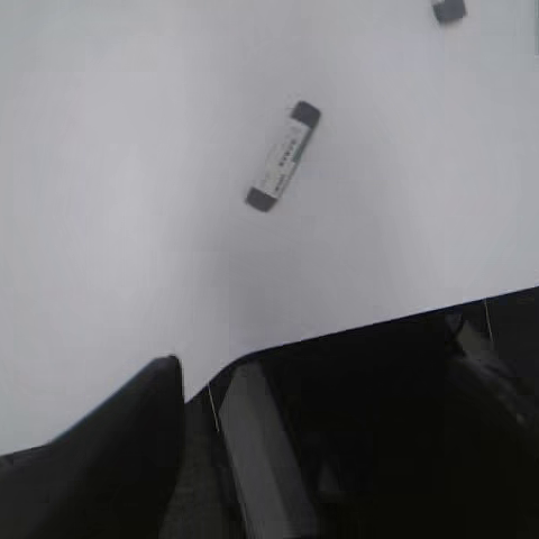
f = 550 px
Input: The distance from the gripper fingertips to the eraser at (286, 152) is what?
Output: 0.211 meters.
